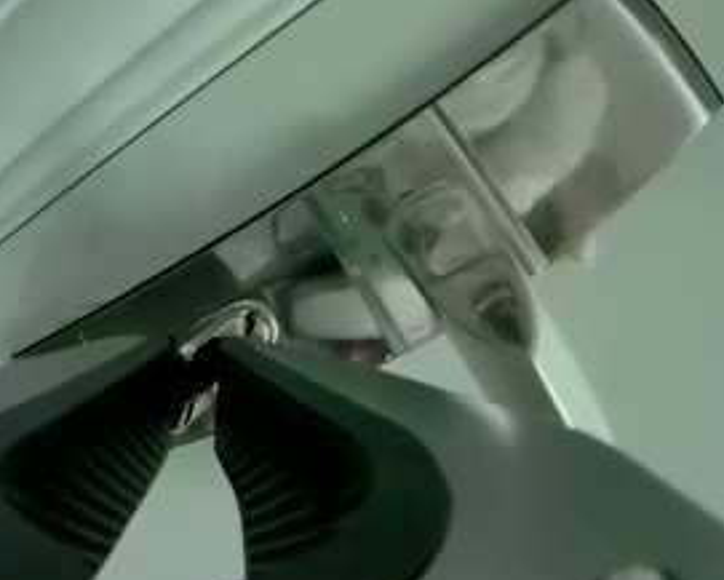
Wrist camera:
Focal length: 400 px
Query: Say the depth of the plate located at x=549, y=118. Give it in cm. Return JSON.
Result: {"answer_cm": 12.7}
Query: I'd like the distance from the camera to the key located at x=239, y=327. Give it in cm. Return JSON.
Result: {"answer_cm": 14.6}
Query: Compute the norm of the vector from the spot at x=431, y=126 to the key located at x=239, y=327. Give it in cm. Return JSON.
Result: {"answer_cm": 9.5}
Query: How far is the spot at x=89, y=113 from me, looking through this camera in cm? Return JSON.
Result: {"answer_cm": 13.4}
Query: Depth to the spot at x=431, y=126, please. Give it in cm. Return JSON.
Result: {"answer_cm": 12.8}
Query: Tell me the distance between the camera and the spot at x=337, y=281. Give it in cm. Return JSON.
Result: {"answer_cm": 13.7}
